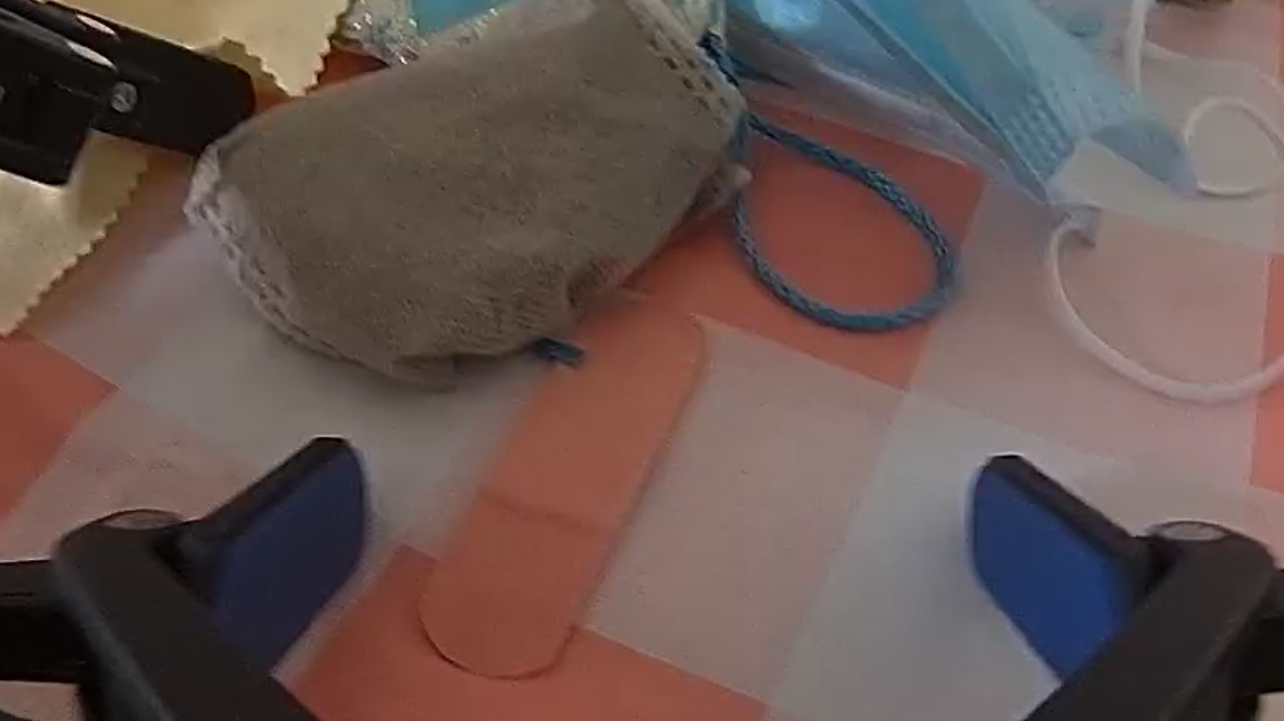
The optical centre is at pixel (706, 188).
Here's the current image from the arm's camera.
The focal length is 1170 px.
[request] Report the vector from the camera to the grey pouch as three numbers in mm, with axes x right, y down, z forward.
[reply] (-40, 4, 171)
